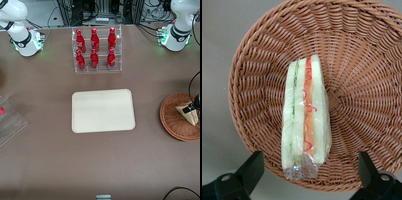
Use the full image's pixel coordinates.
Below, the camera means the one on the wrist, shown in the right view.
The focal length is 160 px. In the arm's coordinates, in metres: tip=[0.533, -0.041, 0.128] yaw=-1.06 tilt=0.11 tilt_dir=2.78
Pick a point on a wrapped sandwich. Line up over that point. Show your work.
Wrapped sandwich: at (304, 118)
Going straight down, the gripper lands at: (313, 149)
Error right in the image ≈ -0.012 m
Error up in the image ≈ 0.027 m
Image right, in the arm's axes = (cos(yaw), sin(yaw)) = (cos(-1.06), sin(-1.06)) = (0.489, -0.872)
Image up, in the arm's axes = (-sin(yaw), cos(yaw)) = (0.872, 0.489)
Move = error right × image right + error up × image up = -0.012 × (0.489, -0.872) + 0.027 × (0.872, 0.489) = (0.018, 0.024) m
Target = tip + move = (0.533, -0.041) + (0.018, 0.024) = (0.551, -0.017) m
Distance to move = √(0.018² + 0.024²) = 0.030 m
Lined up before moving (within 0.02 m)? 0.030 ≥ 0.02, so no
